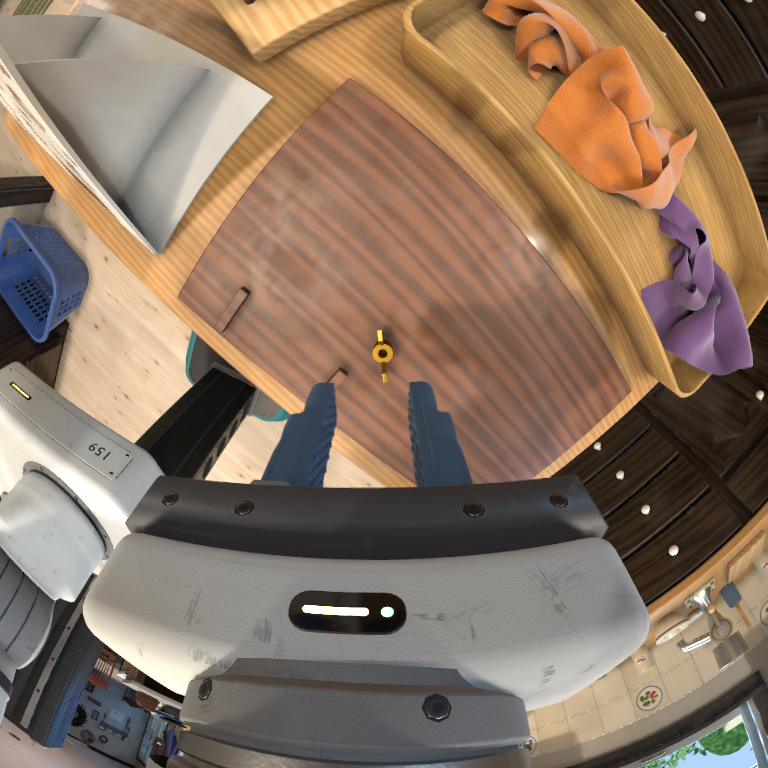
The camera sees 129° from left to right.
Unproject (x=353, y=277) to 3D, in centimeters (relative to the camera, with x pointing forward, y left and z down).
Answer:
(28.7, 2.7, -9.3)

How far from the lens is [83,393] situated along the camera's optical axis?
1360 millimetres

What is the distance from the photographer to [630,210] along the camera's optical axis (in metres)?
0.25

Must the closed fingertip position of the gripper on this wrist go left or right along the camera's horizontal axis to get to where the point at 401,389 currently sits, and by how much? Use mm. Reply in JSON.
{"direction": "right", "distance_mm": 23}

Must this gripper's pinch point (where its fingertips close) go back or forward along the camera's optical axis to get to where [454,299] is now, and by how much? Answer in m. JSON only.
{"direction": "forward", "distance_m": 0.130}

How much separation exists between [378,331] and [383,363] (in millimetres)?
33

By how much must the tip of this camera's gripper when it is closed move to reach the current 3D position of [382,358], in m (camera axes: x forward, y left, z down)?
(0.141, -0.004, -0.031)

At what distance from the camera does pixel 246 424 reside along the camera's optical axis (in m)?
1.41

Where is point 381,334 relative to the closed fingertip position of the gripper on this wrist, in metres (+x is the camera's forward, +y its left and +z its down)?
(0.122, -0.004, -0.050)

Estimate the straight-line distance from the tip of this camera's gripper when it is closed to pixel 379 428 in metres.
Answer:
0.19

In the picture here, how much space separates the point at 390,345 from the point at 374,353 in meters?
0.02

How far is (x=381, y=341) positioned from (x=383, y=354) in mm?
28

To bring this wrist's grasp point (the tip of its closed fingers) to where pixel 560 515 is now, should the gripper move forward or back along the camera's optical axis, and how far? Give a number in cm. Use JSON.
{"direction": "back", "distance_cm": 10.0}

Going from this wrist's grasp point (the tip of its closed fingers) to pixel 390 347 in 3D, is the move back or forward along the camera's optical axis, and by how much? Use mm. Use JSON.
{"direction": "forward", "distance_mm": 137}

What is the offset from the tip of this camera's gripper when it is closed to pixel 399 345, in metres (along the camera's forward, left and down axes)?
(0.150, -0.020, -0.043)

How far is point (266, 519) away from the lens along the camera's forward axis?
0.07 meters

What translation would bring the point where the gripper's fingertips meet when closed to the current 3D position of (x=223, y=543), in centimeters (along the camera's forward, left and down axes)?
(-10.5, 2.7, 2.5)

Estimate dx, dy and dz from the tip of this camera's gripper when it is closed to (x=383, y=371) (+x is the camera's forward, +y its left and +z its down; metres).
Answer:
(0.137, -0.005, -0.019)

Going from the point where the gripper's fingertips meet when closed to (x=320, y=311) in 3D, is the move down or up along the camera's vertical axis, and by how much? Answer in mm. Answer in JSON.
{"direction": "up", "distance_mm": 73}

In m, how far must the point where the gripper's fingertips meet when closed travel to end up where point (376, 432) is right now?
0.20
